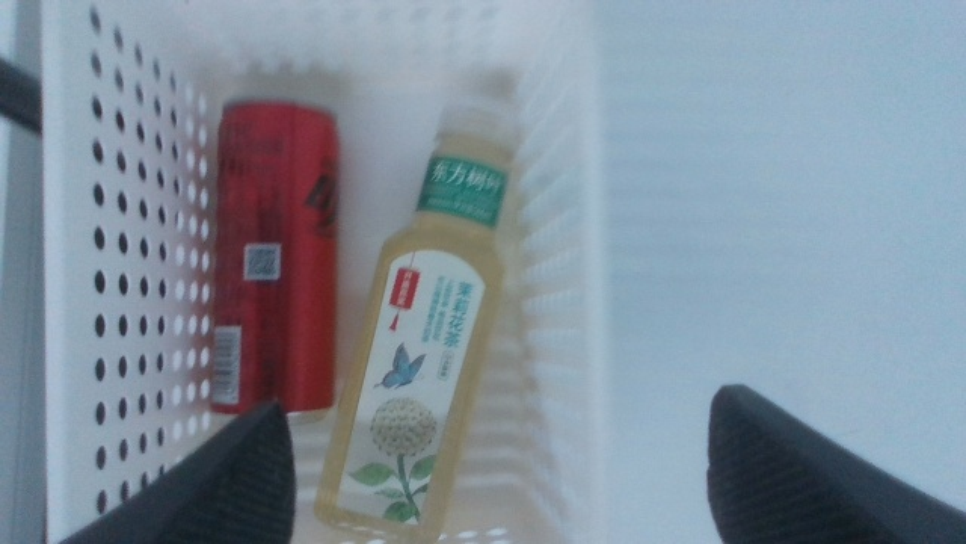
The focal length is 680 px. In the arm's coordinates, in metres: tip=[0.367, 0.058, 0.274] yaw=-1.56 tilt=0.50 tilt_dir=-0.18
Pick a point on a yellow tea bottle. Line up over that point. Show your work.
Yellow tea bottle: pixel (427, 342)
Going straight down, the gripper lands at: (457, 398)
Gap right in the image ≈ -0.012 m
Gap up in the image ≈ 0.024 m
Image right, in the arm's axes = (cos(yaw), sin(yaw)) = (cos(-1.56), sin(-1.56)) = (0.011, -1.000)
Image up, in the arm's axes = (-sin(yaw), cos(yaw)) = (1.000, 0.011)
Move = gap right · image right + gap up · image up = -0.012 · (0.011, -1.000) + 0.024 · (1.000, 0.011) = (0.024, 0.012) m
New position = tip + move = (0.367, 0.058) + (0.024, 0.012) = (0.391, 0.070) m
Distance to move = √(0.024² + 0.012²) = 0.027 m
Lined up to begin with (within 0.02 m)? 0.027 ≥ 0.02, so no
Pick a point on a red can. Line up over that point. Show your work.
Red can: pixel (276, 250)
Going straight down, the gripper lands at: (457, 398)
Gap right in the image ≈ -0.077 m
Gap up in the image ≈ 0.068 m
Image right, in the arm's axes = (cos(yaw), sin(yaw)) = (cos(-1.56), sin(-1.56)) = (0.011, -1.000)
Image up, in the arm's axes = (-sin(yaw), cos(yaw)) = (1.000, 0.011)
Move = gap right · image right + gap up · image up = -0.077 · (0.011, -1.000) + 0.068 · (1.000, 0.011) = (0.067, 0.078) m
New position = tip + move = (0.367, 0.058) + (0.067, 0.078) = (0.434, 0.136) m
Distance to move = √(0.067² + 0.078²) = 0.103 m
Lined up to begin with (within 0.02 m)? 0.103 ≥ 0.02, so no
